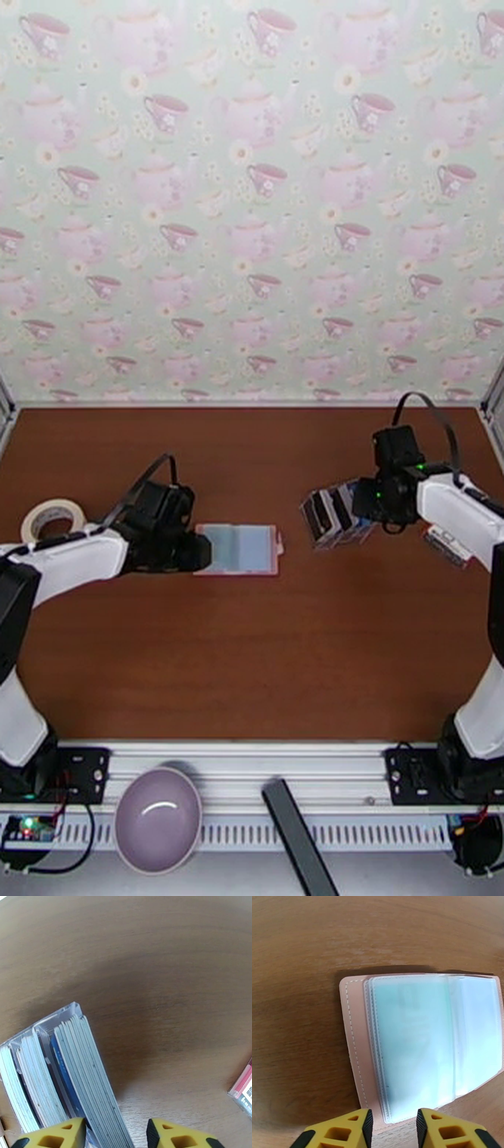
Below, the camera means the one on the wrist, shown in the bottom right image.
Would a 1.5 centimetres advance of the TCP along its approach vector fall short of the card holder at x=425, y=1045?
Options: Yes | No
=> Yes
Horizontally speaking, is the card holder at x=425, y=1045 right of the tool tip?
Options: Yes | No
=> Yes
